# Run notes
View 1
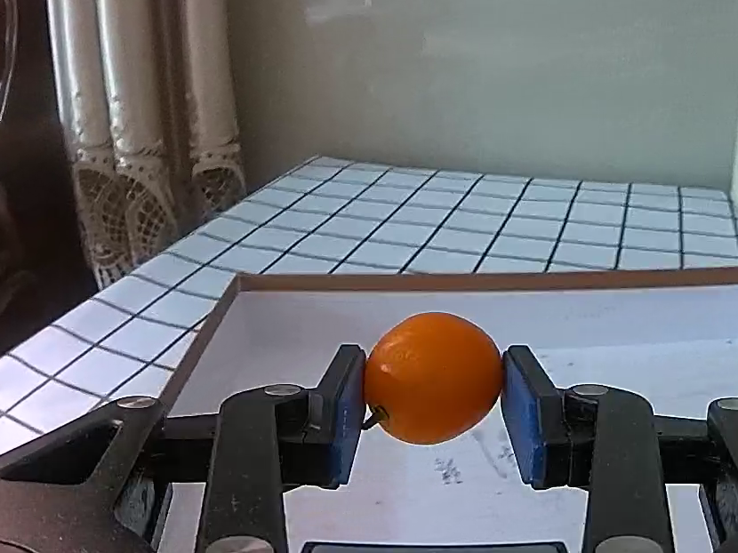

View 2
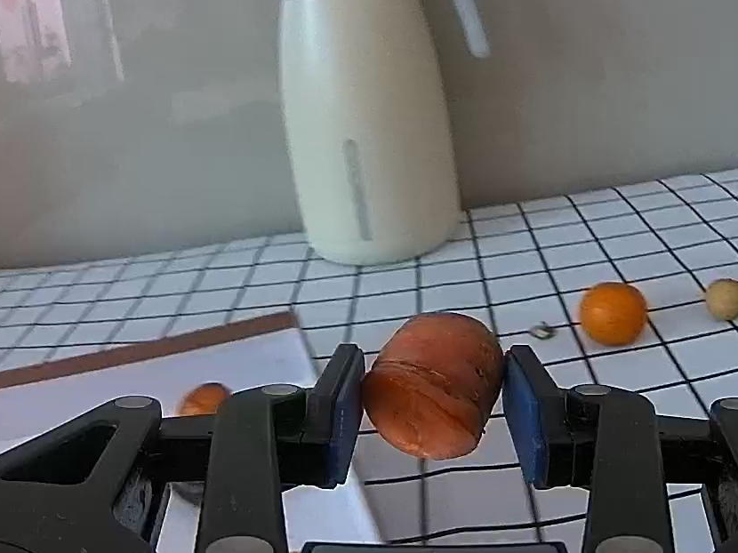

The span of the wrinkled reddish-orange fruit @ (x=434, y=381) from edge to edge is 28 millimetres.
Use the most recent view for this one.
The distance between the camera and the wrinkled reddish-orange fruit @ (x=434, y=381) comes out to 137 millimetres.
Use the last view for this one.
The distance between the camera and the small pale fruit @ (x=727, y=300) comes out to 368 millimetres.
